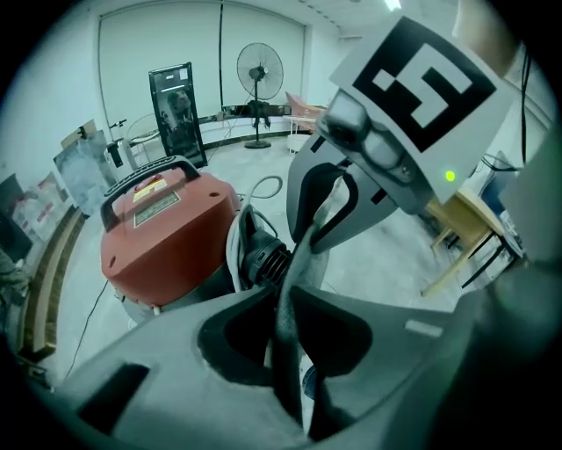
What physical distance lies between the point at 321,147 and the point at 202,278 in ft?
0.578

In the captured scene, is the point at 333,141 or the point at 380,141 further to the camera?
the point at 333,141

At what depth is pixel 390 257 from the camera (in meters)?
0.582

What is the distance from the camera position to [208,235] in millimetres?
120

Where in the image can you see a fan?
(261, 66)

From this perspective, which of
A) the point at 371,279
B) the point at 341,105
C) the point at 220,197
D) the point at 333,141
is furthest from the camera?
the point at 371,279

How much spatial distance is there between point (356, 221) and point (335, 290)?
50.6 cm

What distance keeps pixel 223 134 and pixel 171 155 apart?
1.119 m

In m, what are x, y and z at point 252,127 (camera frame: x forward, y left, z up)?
(2.062, 0.497, 1.689)

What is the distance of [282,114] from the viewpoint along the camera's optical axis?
2437mm

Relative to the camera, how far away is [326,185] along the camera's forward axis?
0.507 feet

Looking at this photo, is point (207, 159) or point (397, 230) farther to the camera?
point (207, 159)

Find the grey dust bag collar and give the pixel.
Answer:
(294, 264)

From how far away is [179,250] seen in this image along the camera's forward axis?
0.100 meters

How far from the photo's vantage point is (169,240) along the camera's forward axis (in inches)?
3.61

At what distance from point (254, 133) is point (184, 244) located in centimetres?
265.2

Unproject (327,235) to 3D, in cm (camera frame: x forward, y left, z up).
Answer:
(13.4, -5.0, -1.6)

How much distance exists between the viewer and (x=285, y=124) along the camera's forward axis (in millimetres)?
2410

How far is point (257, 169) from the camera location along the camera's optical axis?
1.237m
